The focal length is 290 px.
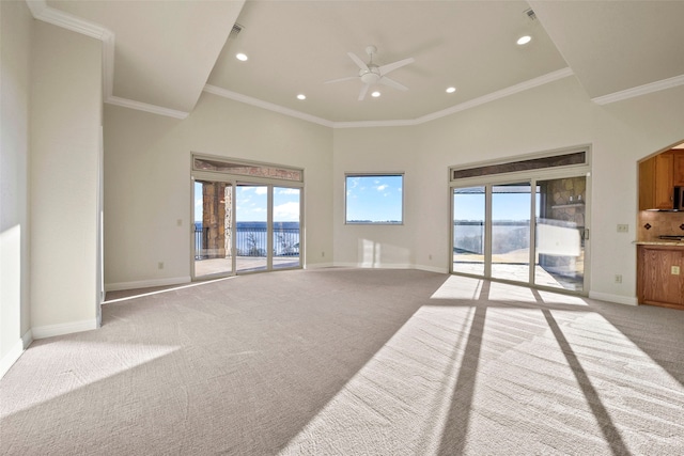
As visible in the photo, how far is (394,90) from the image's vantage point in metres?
5.55

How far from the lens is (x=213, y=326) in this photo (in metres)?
3.15

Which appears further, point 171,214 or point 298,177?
point 298,177

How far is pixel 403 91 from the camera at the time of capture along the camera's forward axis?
18.3ft

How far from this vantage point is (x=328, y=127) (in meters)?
7.40

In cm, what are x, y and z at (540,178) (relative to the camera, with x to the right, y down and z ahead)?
(348, -86, 510)

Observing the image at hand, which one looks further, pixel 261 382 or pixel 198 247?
pixel 198 247

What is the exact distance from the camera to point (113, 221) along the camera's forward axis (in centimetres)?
479

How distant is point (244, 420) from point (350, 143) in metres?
6.65

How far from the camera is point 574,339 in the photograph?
284 cm

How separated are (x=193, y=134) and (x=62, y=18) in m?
2.59

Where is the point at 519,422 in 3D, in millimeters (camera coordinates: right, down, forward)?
(1006, 1100, 1641)

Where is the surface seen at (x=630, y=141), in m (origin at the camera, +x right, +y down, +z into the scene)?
(4.11, -1.24, 4.14)

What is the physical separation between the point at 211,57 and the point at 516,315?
196 inches

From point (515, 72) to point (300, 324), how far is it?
519 centimetres

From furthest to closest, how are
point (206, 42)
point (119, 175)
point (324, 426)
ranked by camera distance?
point (119, 175)
point (206, 42)
point (324, 426)

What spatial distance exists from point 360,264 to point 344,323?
4.12 metres

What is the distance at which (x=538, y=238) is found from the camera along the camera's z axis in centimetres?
518

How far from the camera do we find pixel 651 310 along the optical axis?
3.85 meters

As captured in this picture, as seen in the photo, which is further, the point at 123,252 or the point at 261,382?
the point at 123,252

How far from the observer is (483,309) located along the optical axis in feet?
12.4

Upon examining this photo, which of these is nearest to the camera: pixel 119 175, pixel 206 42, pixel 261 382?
pixel 261 382

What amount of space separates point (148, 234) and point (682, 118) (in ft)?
26.5
